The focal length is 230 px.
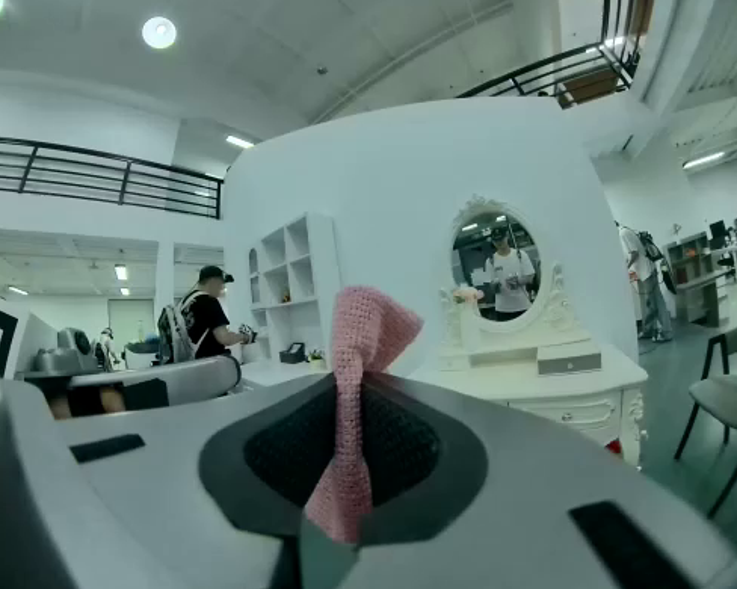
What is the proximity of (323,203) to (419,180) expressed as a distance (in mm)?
825

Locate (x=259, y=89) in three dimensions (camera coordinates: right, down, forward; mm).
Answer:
(-2243, -4171, 3259)

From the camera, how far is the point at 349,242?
1612 millimetres

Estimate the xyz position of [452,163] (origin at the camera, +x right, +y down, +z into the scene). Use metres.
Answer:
(0.497, -0.741, 1.147)

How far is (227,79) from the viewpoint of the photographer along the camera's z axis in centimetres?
271.7

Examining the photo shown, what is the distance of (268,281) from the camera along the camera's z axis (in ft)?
6.195

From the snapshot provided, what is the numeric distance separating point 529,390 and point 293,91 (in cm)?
580.8

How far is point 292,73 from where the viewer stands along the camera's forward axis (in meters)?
3.086

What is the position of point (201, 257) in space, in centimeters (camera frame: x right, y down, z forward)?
(-261.2, -52.0, 301.7)

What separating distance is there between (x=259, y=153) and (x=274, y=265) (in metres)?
1.667

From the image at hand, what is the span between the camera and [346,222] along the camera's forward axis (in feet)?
5.305

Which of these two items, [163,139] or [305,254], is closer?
[305,254]

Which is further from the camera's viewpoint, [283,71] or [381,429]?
[283,71]

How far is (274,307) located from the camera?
1864 mm

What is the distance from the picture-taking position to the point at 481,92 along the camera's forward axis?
2184mm

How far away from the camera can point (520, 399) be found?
0.696 metres

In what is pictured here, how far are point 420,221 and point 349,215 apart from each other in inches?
22.14

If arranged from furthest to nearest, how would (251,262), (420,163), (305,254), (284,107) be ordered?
(284,107) → (251,262) → (305,254) → (420,163)

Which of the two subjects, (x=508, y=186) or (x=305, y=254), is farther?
(x=305, y=254)

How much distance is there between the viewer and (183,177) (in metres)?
2.815

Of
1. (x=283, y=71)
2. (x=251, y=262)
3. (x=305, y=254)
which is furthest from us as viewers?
(x=283, y=71)

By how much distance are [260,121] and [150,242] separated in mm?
3348

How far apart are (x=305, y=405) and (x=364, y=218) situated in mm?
1555
